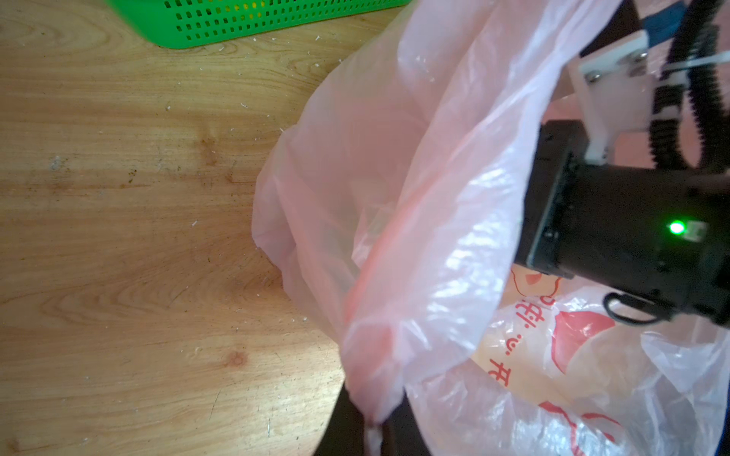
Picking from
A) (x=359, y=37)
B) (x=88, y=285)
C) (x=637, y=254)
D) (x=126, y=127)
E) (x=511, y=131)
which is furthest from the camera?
(x=359, y=37)

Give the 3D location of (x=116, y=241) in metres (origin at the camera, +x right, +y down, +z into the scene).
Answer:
(-0.196, 0.016, 0.197)

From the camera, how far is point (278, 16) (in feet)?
0.803

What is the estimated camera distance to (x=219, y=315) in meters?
0.207

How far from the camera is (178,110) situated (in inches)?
8.93

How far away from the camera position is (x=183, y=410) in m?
0.190

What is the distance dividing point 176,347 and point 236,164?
145mm

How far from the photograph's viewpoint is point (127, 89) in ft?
0.718

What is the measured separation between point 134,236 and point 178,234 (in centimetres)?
3.0

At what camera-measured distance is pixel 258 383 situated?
8.11 inches

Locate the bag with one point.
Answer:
(394, 236)

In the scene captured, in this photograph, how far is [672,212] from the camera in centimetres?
9.7

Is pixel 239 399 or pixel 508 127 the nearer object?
pixel 508 127

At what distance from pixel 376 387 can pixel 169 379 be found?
0.683 ft

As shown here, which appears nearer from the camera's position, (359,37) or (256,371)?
(256,371)

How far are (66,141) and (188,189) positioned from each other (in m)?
0.091

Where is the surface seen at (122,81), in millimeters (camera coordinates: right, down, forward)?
(-213, -110, 218)

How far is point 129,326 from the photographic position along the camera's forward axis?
0.190 m
